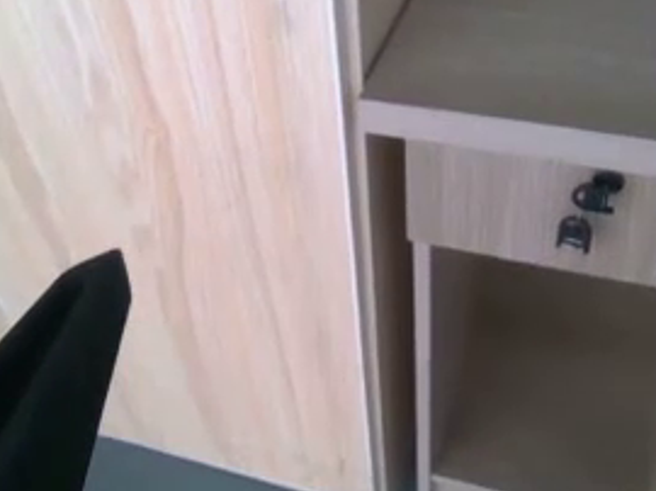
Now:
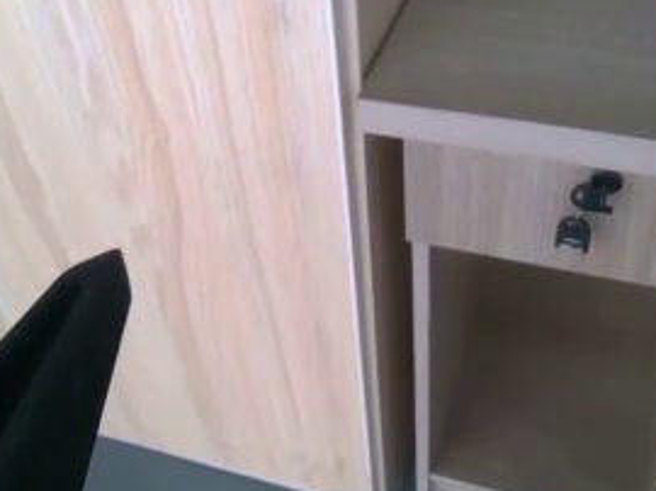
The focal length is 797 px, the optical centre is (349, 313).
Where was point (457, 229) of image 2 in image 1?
[459, 229]
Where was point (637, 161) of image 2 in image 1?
[638, 162]
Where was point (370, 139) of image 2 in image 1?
[371, 139]
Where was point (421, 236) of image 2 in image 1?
[422, 236]
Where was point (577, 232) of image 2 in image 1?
[578, 232]
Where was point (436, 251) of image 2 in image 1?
[437, 251]
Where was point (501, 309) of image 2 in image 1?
[502, 310]
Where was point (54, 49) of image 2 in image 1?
[56, 49]
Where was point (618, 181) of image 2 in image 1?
[619, 181]
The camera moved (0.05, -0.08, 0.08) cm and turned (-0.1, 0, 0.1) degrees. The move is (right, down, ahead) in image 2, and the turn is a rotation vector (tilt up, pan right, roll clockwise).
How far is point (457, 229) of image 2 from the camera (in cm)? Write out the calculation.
Same point in image 1: (459, 229)
Lens distortion: small
Without the rotation = (459, 229) rotated by (0.1, 0, -0.1) degrees = (459, 227)
Parallax in x = 459 - 457 = 2 px, too small to triangulate
Depth: about 60.0 cm
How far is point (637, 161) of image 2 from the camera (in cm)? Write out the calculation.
Same point in image 1: (638, 162)
Lens distortion: small
Without the rotation = (638, 162) rotated by (0.1, 0, -0.1) degrees = (638, 160)
Parallax in x = 638 - 637 = 1 px, too small to triangulate
Depth: about 49.6 cm
